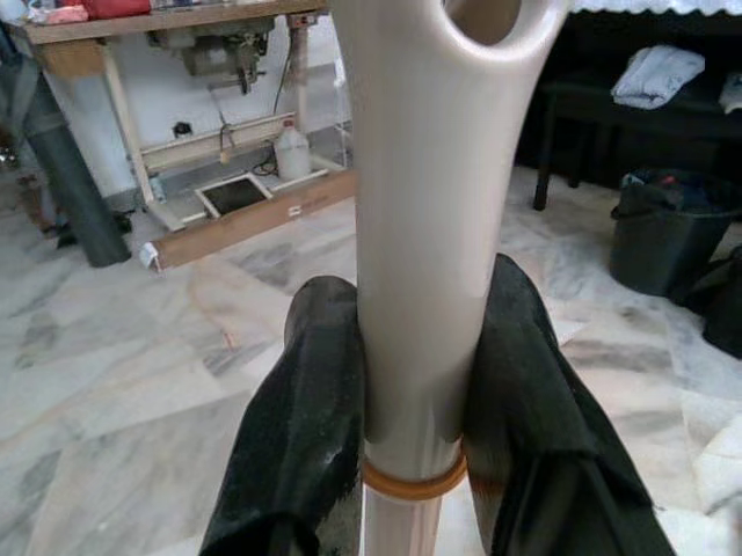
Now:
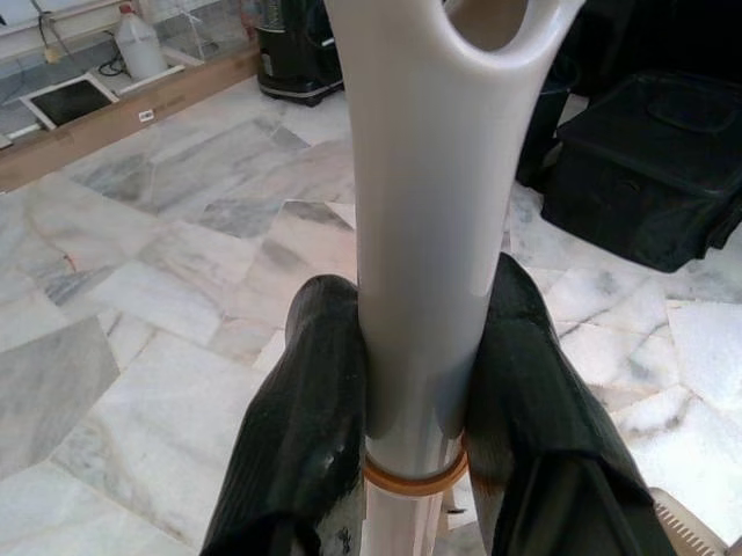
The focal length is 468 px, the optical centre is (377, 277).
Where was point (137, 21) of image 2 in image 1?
[295, 133]
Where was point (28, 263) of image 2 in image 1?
[189, 333]
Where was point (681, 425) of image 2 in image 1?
out of view
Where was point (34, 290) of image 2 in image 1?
[193, 359]
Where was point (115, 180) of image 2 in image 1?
[266, 265]
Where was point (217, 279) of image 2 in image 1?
hidden
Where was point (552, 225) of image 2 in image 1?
[716, 348]
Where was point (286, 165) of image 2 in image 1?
hidden
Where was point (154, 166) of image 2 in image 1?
[301, 255]
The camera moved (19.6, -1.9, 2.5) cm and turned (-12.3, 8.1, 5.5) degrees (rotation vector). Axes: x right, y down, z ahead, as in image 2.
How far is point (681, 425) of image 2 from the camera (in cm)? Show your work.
Match in image 1: out of view, so can't triangulate
Depth by eye: about 83.2 cm
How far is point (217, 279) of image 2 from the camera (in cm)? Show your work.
Match in image 1: hidden, so can't triangulate
Depth by eye: about 108.0 cm
